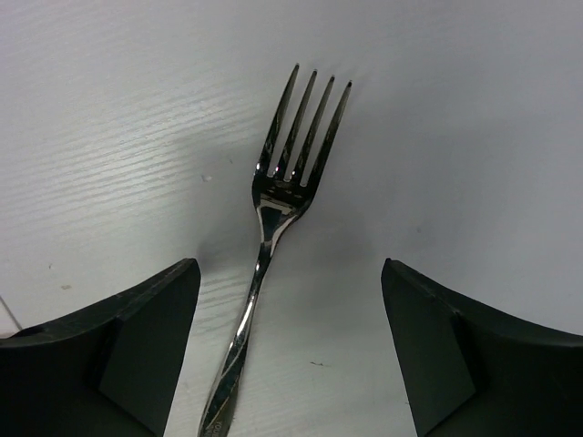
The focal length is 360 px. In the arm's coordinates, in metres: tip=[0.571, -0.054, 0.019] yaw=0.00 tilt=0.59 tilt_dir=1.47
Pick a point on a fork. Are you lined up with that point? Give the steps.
Fork: pixel (282, 199)
Where the gripper would land: (287, 258)
Offset right in the image ~ -0.002 m
Offset up in the image ~ 0.028 m
Image right, in the arm's axes = (cos(yaw), sin(yaw)) = (cos(0.00), sin(0.00)) = (1.000, 0.000)
Image up, in the arm's axes = (-sin(yaw), cos(yaw)) = (0.000, 1.000)
Move = offset right * image right + offset up * image up = -0.002 * (1.000, 0.000) + 0.028 * (0.000, 1.000) = (-0.002, 0.028) m
New position = tip + move = (0.571, -0.054) + (-0.002, 0.028) = (0.569, -0.026) m
Length of the move = sqrt((-0.002)**2 + 0.028**2) = 0.028 m
Lined up (within 0.02 m)? 0.028 >= 0.02, so no
